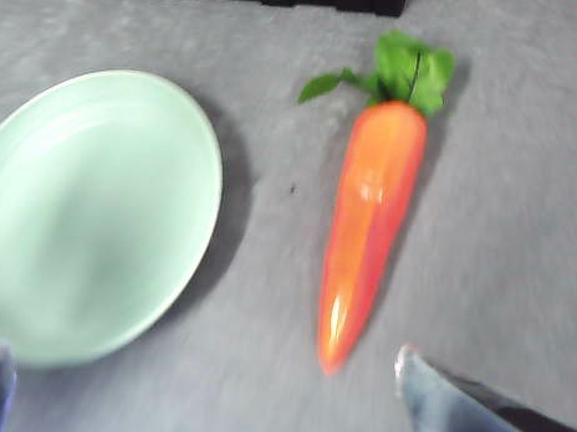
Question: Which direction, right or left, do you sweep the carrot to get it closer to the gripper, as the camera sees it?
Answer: left

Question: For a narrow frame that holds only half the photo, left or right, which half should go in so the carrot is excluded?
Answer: left

